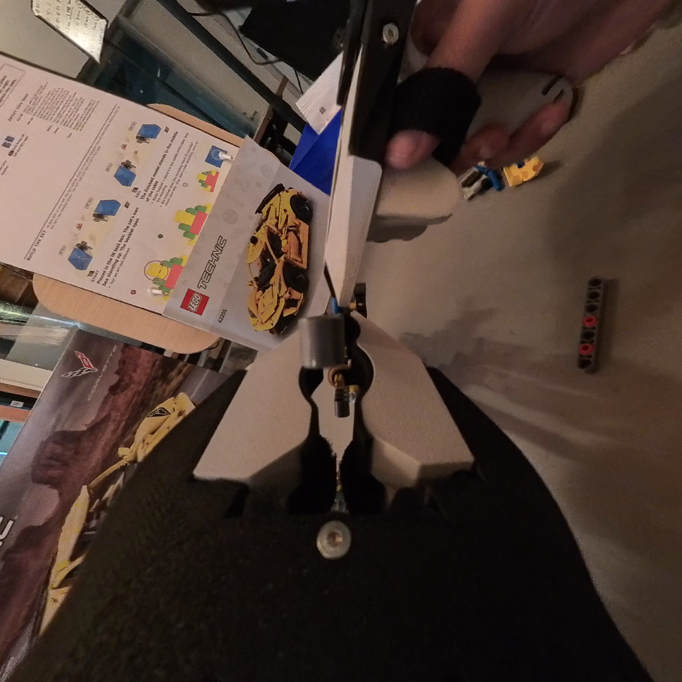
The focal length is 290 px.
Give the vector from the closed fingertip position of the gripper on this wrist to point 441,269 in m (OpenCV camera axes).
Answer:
(0.095, -0.053, 0.118)

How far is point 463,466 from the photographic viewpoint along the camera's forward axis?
0.066 m

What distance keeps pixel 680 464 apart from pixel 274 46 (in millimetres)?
1471

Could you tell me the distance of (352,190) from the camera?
0.388ft

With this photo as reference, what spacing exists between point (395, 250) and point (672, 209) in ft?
0.738

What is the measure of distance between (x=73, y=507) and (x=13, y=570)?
2.61 inches

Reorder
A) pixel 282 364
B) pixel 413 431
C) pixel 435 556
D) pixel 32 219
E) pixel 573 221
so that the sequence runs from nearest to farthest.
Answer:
pixel 435 556, pixel 413 431, pixel 282 364, pixel 573 221, pixel 32 219

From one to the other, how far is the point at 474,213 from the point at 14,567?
1.905 feet

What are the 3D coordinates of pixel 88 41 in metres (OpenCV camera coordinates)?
(-1.518, -1.800, 1.722)

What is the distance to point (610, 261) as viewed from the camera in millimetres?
164

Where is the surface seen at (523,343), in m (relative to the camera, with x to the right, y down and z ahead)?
(0.119, 0.002, 0.186)

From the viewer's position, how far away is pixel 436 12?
0.117 meters

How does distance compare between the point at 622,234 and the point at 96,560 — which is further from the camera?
the point at 622,234

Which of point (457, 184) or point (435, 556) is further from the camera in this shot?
point (457, 184)

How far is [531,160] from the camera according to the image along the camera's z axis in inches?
8.65

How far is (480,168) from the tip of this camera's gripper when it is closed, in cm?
23.0

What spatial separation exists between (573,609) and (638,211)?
212mm

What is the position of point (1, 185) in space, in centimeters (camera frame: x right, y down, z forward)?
(-44.4, -20.3, 37.4)

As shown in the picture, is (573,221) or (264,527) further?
(573,221)

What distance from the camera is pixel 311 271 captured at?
430mm

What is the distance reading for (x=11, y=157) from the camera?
1.254 feet

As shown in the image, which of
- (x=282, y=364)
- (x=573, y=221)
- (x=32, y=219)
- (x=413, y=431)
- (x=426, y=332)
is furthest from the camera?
(x=32, y=219)

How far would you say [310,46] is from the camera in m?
1.066

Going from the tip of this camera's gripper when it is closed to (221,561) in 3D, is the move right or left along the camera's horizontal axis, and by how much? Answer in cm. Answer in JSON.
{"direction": "left", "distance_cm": 2.0}

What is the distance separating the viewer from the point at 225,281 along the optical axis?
0.365 meters

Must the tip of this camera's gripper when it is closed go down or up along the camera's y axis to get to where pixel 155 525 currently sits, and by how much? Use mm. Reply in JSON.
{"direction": "down", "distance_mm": 50}

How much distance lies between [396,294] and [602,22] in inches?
8.47
